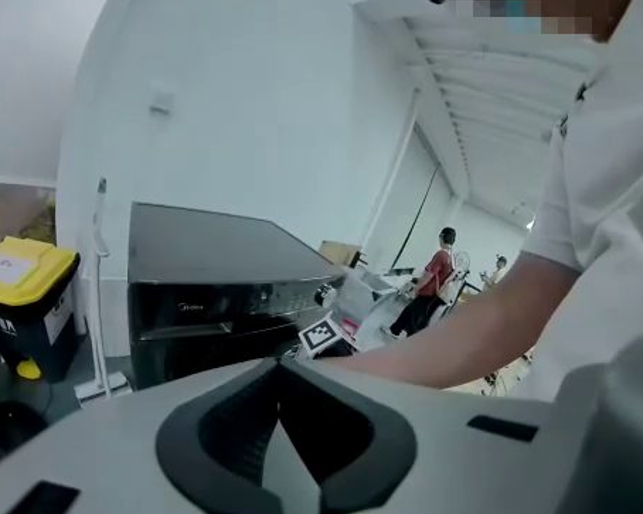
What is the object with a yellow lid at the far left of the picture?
A waste bin
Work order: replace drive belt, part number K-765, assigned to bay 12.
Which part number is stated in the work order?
K-765
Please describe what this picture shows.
The picture shows a bright indoor space with a dark front-loading appliance against a white wall, a black bin with a yellow lid, a person's arm close to the camera, and other people in the background.
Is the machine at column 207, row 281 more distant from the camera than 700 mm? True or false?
false
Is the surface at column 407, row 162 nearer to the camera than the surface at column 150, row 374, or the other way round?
the surface at column 150, row 374
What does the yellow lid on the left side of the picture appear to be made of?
Plastic
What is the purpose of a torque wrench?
It is used to tighten fasteners to a specified torque.
